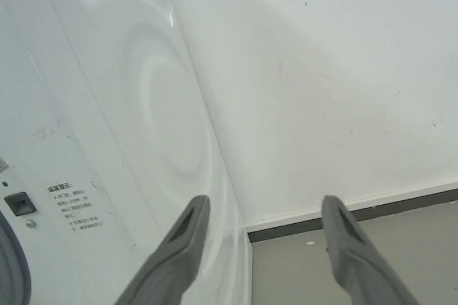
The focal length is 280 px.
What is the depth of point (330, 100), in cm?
71.4
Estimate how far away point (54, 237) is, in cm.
28.3
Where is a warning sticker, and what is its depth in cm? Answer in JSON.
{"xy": [71, 199], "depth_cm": 24.1}
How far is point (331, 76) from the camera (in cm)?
68.8
